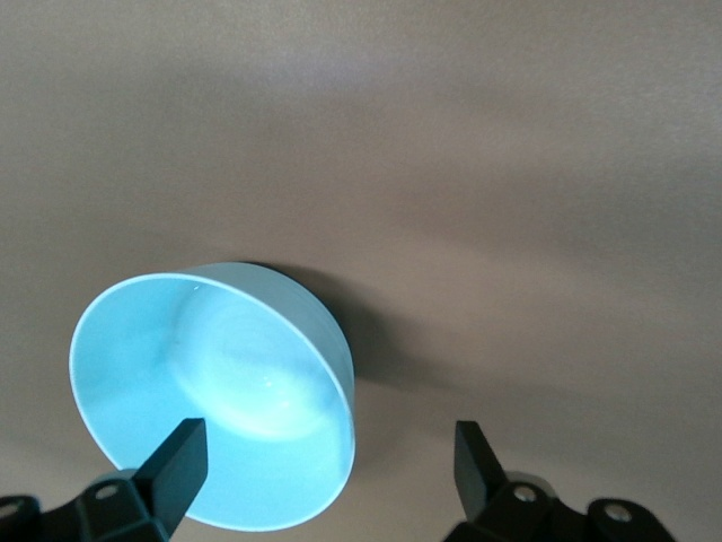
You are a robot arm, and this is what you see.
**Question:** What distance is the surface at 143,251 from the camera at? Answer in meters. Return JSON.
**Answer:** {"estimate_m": 0.198}

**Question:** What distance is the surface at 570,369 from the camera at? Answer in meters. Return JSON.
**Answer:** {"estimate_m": 0.175}

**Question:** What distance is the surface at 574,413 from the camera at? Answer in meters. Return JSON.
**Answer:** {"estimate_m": 0.181}

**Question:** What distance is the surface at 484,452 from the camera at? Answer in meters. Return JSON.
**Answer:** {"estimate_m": 0.126}

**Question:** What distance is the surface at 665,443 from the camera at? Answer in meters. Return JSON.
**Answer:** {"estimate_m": 0.177}

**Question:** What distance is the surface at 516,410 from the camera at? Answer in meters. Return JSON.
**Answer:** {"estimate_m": 0.187}

